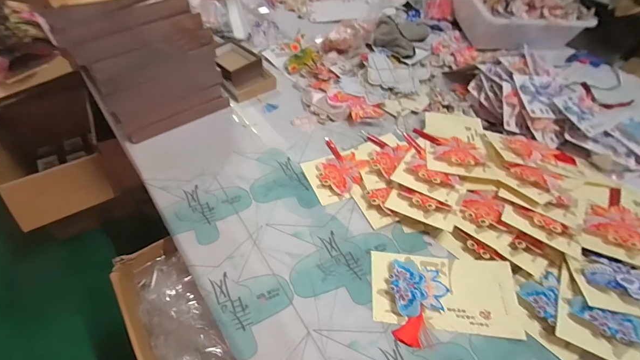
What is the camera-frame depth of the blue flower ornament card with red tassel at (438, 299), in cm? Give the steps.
Edges: (372, 300), (516, 295)
True size across the line of sight: about 32.8 cm
Apparent size = sqrt((516 - 372)^2 + (300 - 295)^2) = 144 px
Focal length: about 310 px
Depth = focal length * true size / apparent size = 310 * 32.8 / 144 = 70.6 cm
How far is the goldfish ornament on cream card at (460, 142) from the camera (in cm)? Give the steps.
Edges: (426, 160), (493, 160)
True size across the line of sight: about 20.8 cm
Apparent size = 493 - 426 = 67 px
Depth = focal length * true size / apparent size = 310 * 20.8 / 67 = 96.2 cm
